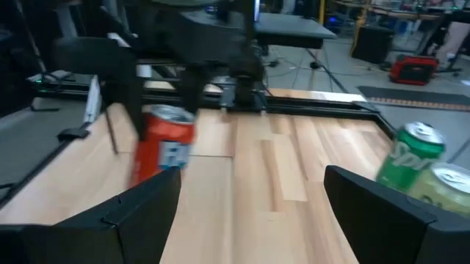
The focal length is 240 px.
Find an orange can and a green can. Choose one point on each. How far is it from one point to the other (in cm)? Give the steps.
Orange can: pixel (162, 152), depth ≈ 25.6 cm
Green can: pixel (418, 149), depth ≈ 35.6 cm
Offset across the image ≈ 35.6 cm
Depth offset = 35.6 - 25.6 = 10.0 cm
Distance = sqrt(offset across the image^2 + depth offset^2) = sqrt(35.6^2 + 10.0^2) = 37.0 cm
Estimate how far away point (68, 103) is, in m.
0.659
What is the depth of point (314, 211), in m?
0.382
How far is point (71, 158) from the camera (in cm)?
45.1
